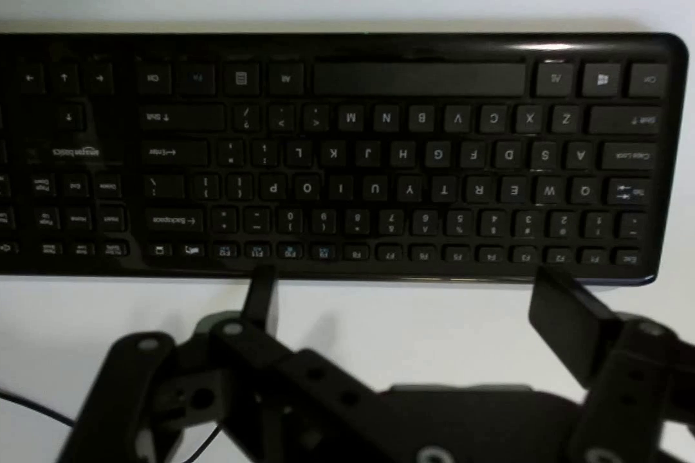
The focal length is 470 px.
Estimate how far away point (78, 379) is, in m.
0.325
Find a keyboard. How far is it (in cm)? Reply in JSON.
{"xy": [362, 156], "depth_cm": 25.8}
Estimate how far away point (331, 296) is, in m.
0.299
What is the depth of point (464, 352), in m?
0.307
